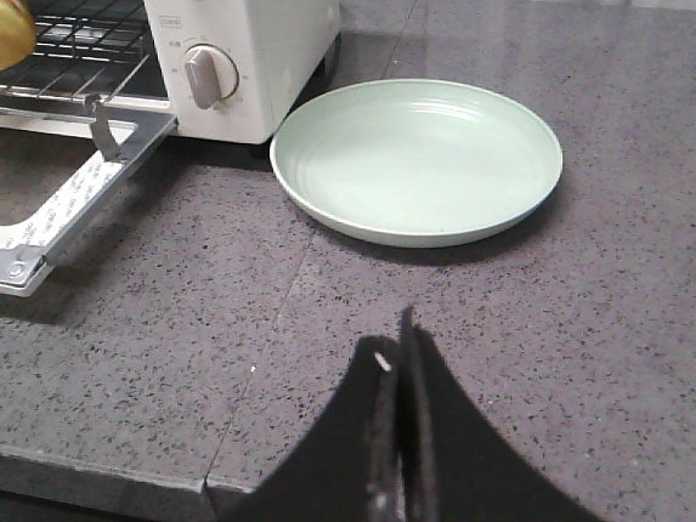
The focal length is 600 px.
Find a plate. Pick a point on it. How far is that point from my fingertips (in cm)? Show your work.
Where the fingertips would meet: at (400, 380), depth ≈ 11.7 cm
Plate: at (397, 163), depth ≈ 43.2 cm
Forward = object depth − fingertip depth = 43.2 − 11.7 = 31.5 cm
Right of the fingertips ≈ 0.6 cm
Down from the fingertips ≈ -7.1 cm
Total distance = √(forward² + right² + down²) = √(31.5² + 0.6² + (-7.1)²) = 32.3 cm
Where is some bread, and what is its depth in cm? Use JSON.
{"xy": [17, 23], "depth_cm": 37.3}
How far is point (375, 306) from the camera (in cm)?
32.8
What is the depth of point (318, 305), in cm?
32.7
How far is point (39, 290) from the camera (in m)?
0.336
